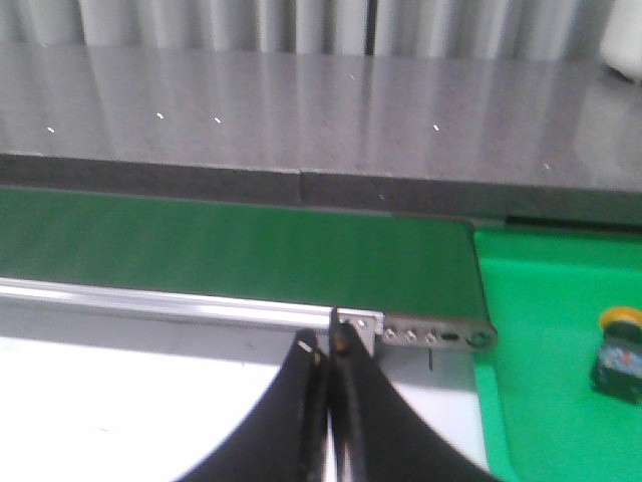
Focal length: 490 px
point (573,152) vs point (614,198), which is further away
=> point (573,152)
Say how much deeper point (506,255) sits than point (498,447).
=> 22.3 centimetres
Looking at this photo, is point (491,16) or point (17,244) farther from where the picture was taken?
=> point (491,16)
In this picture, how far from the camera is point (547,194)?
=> 50.0 centimetres
